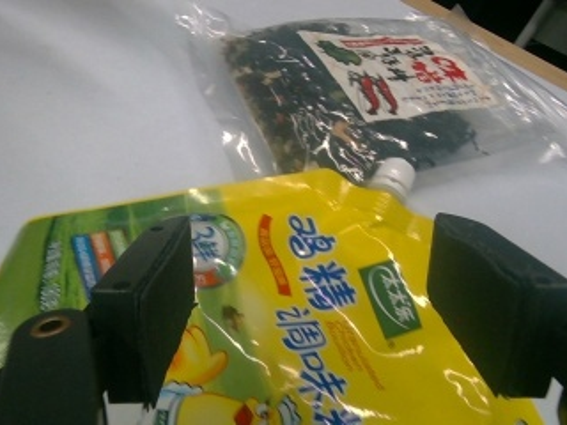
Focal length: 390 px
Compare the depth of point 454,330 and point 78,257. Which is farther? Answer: point 78,257
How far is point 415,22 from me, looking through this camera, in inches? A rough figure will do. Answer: 14
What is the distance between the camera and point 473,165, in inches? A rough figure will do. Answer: 10
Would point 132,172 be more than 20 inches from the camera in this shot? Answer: No
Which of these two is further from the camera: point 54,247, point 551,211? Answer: point 551,211
